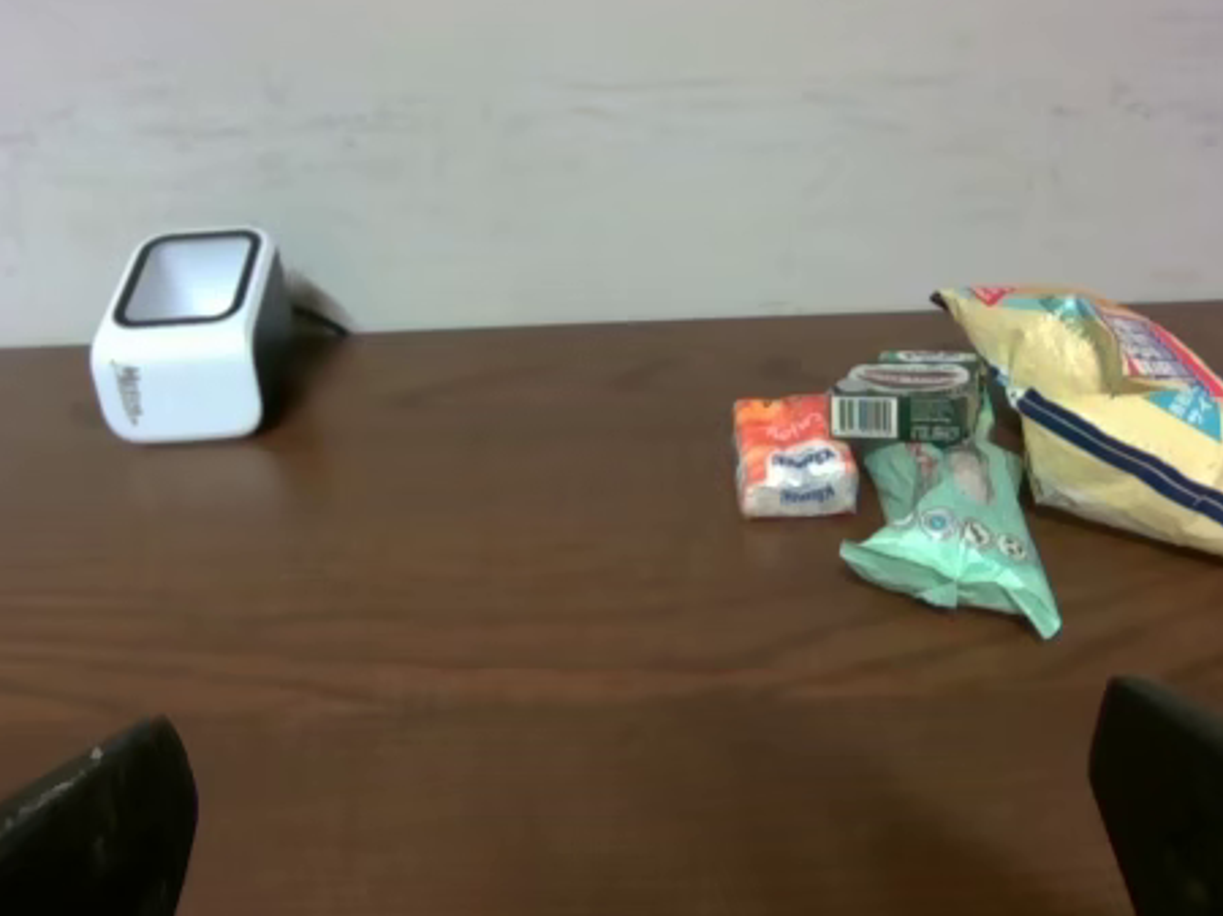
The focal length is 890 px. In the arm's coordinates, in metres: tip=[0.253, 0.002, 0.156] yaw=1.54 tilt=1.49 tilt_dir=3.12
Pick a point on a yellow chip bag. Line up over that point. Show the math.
Yellow chip bag: pixel (1156, 460)
Where the gripper would land: below the image
Gap right in the image ≈ 0.207 m
Gap up in the image ≈ 0.239 m
Image right, in the arm's axes = (cos(yaw), sin(yaw)) = (cos(1.54), sin(1.54)) = (0.031, 1.000)
Image up, in the arm's axes = (-sin(yaw), cos(yaw)) = (-1.000, 0.031)
Move = gap right × image right + gap up × image up = 0.207 × (0.031, 1.000) + 0.239 × (-1.000, 0.031) = (-0.233, 0.214) m
New position = tip + move = (0.253, 0.002) + (-0.233, 0.214) = (0.020, 0.216) m
Distance to move = √((-0.233)² + 0.214²) = 0.316 m
Already lined up (within 0.02 m)? 0.316 ≥ 0.02, so no
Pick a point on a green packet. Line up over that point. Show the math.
Green packet: pixel (949, 555)
Where the gripper would land: below the image
Gap right in the image ≈ 0.121 m
Gap up in the image ≈ 0.213 m
Image right, in the arm's axes = (cos(yaw), sin(yaw)) = (cos(1.54), sin(1.54)) = (0.031, 1.000)
Image up, in the arm's axes = (-sin(yaw), cos(yaw)) = (-1.000, 0.031)
Move = gap right × image right + gap up × image up = 0.121 × (0.031, 1.000) + 0.213 × (-1.000, 0.031) = (-0.209, 0.128) m
New position = tip + move = (0.253, 0.002) + (-0.209, 0.128) = (0.044, 0.130) m
Distance to move = √((-0.209)² + 0.128²) = 0.245 m
Already lined up (within 0.02 m)? 0.245 ≥ 0.02, so no
